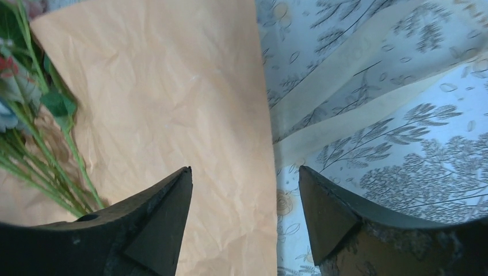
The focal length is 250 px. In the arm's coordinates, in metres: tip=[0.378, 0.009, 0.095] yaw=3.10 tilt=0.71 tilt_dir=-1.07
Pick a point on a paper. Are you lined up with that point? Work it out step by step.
Paper: at (156, 60)
Spot straight below the gripper: (285, 135)
Error right in the image ≈ -0.107 m
Error up in the image ≈ 0.067 m
Image right, in the arm's axes = (cos(yaw), sin(yaw)) = (cos(3.10), sin(3.10)) = (-0.999, 0.042)
Image up, in the arm's axes = (-sin(yaw), cos(yaw)) = (-0.042, -0.999)
Move = error right × image right + error up × image up = -0.107 × (-0.999, 0.042) + 0.067 × (-0.042, -0.999) = (0.104, -0.071) m
Goal = tip + move = (0.378, 0.009) + (0.104, -0.071) = (0.482, -0.062) m
Distance to move = √(0.104² + (-0.071)²) = 0.126 m
Lined up (within 0.02 m)? 0.126 ≥ 0.02, so no
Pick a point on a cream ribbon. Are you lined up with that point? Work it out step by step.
Cream ribbon: at (338, 68)
Spot straight below the gripper: (285, 135)
Error right in the image ≈ 0.041 m
Error up in the image ≈ 0.059 m
Image right, in the arm's axes = (cos(yaw), sin(yaw)) = (cos(3.10), sin(3.10)) = (-0.999, 0.042)
Image up, in the arm's axes = (-sin(yaw), cos(yaw)) = (-0.042, -0.999)
Move = error right × image right + error up × image up = 0.041 × (-0.999, 0.042) + 0.059 × (-0.042, -0.999) = (-0.043, -0.057) m
Goal = tip + move = (0.378, 0.009) + (-0.043, -0.057) = (0.335, -0.048) m
Distance to move = √((-0.043)² + (-0.057)²) = 0.071 m
Lined up (within 0.02 m)? 0.071 ≥ 0.02, so no
